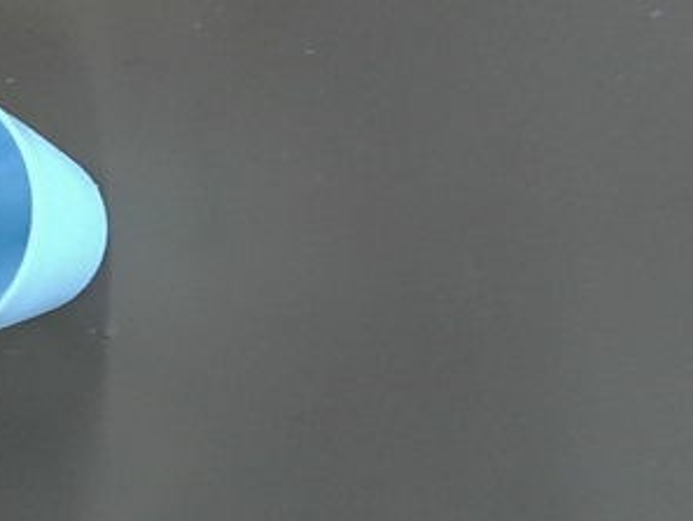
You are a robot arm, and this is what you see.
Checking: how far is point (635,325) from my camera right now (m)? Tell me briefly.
0.343 metres from the camera.
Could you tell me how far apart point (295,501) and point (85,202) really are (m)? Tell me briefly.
Around 0.118 metres.
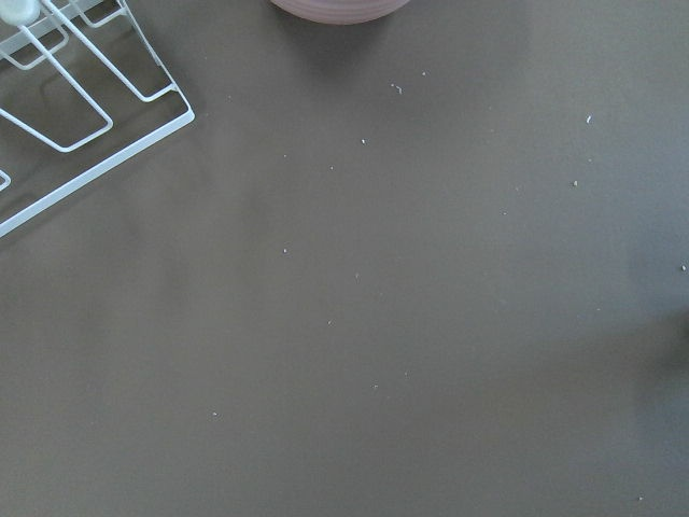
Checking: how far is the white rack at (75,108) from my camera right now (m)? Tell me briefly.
0.400 metres from the camera.
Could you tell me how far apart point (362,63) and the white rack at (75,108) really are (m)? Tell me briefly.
Around 0.235 metres.
